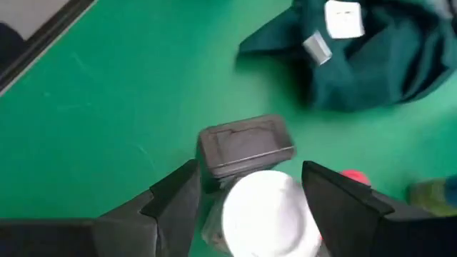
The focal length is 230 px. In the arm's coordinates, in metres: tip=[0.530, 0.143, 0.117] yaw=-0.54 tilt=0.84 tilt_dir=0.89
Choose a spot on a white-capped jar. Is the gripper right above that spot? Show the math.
White-capped jar: pixel (268, 213)
Where the gripper would land: (254, 169)
Error right in the image ≈ 0.006 m
Error up in the image ≈ -0.020 m
Image right, in the arm's axes = (cos(yaw), sin(yaw)) = (cos(-0.54), sin(-0.54)) = (0.858, -0.514)
Image up, in the arm's axes = (-sin(yaw), cos(yaw)) = (0.514, 0.858)
Move = error right * image right + error up * image up = 0.006 * (0.858, -0.514) + (-0.020) * (0.514, 0.858) = (-0.005, -0.020) m
Target = tip + move = (0.530, 0.143) + (-0.005, -0.020) = (0.525, 0.123) m
Length of the move = sqrt((-0.005)^2 + (-0.020)^2) = 0.021 m
Lined up (within 0.02 m)? 0.021 >= 0.02, so no
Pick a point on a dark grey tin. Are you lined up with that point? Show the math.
Dark grey tin: pixel (245, 145)
Where the gripper would land: (254, 169)
Error right in the image ≈ 0.002 m
Error up in the image ≈ 0.022 m
Image right, in the arm's axes = (cos(yaw), sin(yaw)) = (cos(-0.54), sin(-0.54)) = (0.858, -0.514)
Image up, in the arm's axes = (-sin(yaw), cos(yaw)) = (0.514, 0.858)
Move = error right * image right + error up * image up = 0.002 * (0.858, -0.514) + 0.022 * (0.514, 0.858) = (0.013, 0.018) m
Target = tip + move = (0.530, 0.143) + (0.013, 0.018) = (0.543, 0.161) m
Length of the move = sqrt(0.013^2 + 0.018^2) = 0.022 m
Lined up (within 0.02 m)? 0.022 >= 0.02, so no
